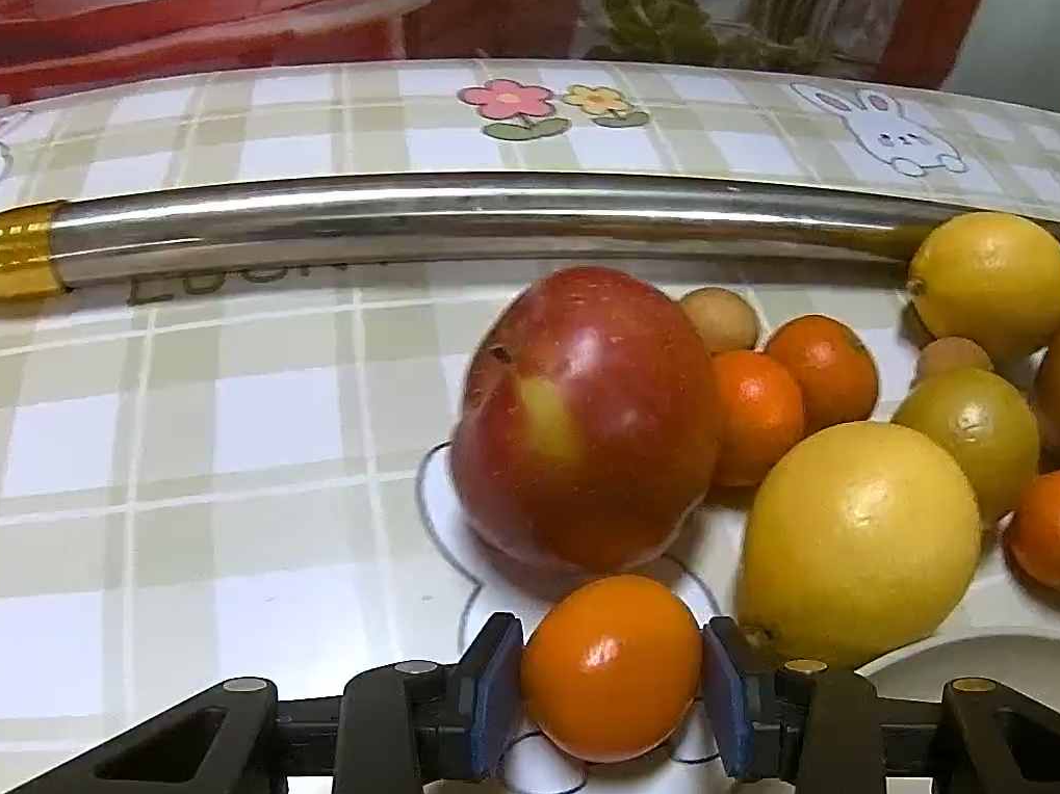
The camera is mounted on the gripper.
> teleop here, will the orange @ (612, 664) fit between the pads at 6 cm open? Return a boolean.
True
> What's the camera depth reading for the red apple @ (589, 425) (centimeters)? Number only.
15.2
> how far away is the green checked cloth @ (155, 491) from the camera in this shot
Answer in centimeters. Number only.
17.5
